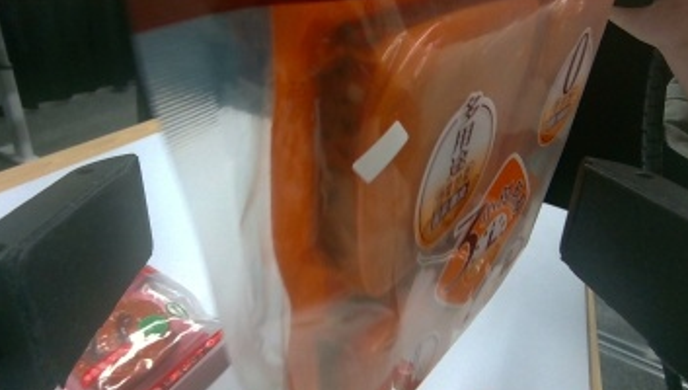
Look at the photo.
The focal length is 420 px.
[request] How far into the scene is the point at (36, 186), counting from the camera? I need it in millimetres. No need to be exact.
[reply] 400mm
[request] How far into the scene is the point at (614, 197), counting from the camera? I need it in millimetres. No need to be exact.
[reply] 79mm
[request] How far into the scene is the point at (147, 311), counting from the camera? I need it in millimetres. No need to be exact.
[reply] 266mm
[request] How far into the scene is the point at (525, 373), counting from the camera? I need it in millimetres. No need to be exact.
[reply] 298mm
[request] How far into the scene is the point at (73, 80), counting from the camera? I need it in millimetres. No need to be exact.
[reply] 2120mm
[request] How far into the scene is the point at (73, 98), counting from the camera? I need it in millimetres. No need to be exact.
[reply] 2212mm
